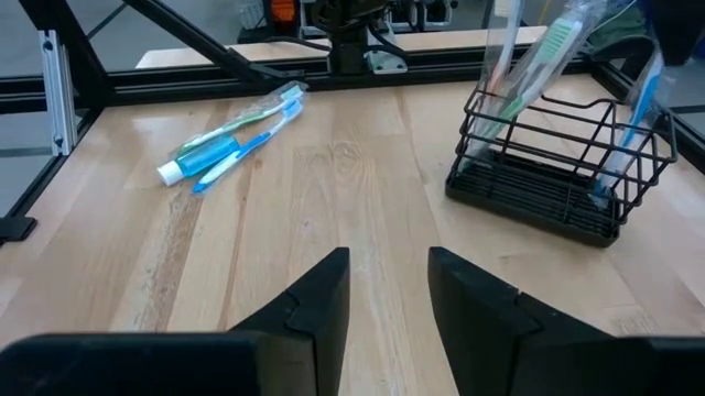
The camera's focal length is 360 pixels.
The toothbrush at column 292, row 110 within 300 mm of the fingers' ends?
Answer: Nope.
